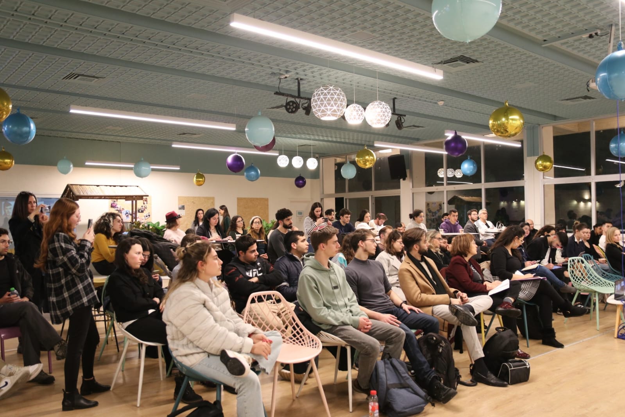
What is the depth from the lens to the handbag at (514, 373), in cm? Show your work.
Opposite edges: (498, 372), (530, 372)
Actual size parallel to the image plane ≈ 26.4 cm
Size in pixels = 530 - 498 = 32 px
Focal length ≈ 510 px
Depth = focal length * actual size / size in pixels = 510 * 26.4 / 32 = 420.8 cm
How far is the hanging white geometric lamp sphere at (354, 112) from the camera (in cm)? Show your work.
Opposite edges: (354, 103), (354, 124)
Actual size parallel to the image plane ≈ 28.8 cm
Size in pixels = 124 - 103 = 21 px
Depth = focal length * actual size / size in pixels = 510 * 28.8 / 21 = 699.4 cm
